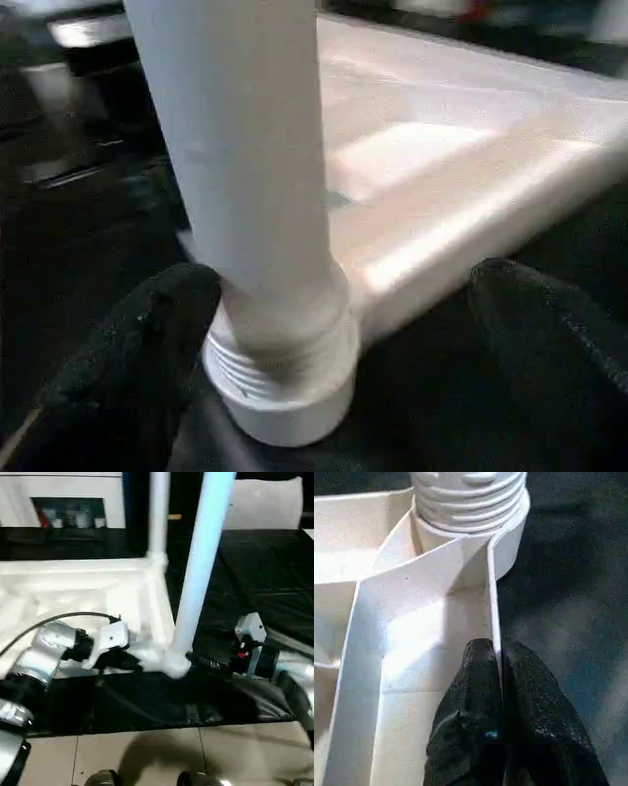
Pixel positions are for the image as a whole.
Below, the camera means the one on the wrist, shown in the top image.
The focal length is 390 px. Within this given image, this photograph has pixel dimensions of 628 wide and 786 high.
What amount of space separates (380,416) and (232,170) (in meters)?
0.125

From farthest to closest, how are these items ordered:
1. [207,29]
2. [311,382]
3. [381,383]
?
[381,383], [311,382], [207,29]

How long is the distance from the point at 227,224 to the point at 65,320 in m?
0.155

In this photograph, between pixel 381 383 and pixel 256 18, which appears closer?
pixel 256 18

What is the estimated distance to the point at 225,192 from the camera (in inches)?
3.88

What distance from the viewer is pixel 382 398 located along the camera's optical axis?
16.9 centimetres

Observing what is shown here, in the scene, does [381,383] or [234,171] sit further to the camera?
[381,383]

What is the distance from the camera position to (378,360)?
184 millimetres

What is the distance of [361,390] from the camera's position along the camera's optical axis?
0.173m

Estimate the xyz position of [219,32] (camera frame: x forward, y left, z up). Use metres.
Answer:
(0.080, 0.020, 0.043)

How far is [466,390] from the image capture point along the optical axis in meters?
0.171

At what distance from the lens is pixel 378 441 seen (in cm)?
15.7

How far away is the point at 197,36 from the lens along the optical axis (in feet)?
0.264

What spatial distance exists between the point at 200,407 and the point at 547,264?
20.0cm

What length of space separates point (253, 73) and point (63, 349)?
6.94 inches

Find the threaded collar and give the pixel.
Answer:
(284, 383)

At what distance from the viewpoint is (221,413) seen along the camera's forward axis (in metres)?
0.160

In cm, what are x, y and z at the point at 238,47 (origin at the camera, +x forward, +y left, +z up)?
(8.2, 1.6, 4.1)
